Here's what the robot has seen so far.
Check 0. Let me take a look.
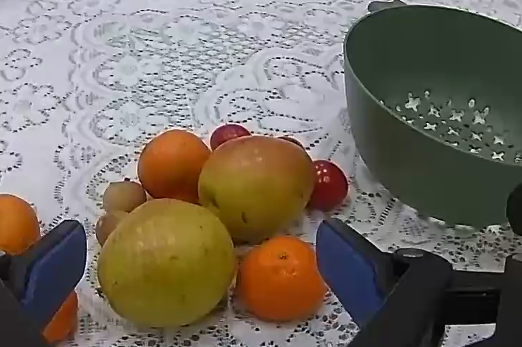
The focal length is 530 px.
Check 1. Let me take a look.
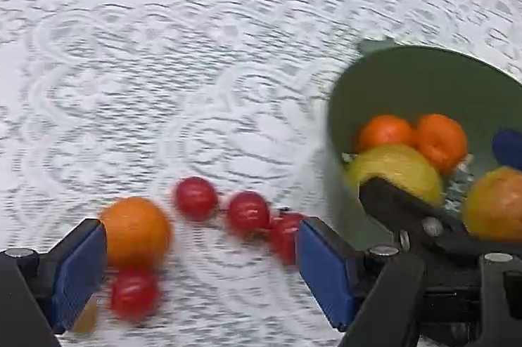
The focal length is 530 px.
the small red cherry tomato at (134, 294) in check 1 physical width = 0.029 m
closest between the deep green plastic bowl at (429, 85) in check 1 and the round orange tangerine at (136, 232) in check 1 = the round orange tangerine
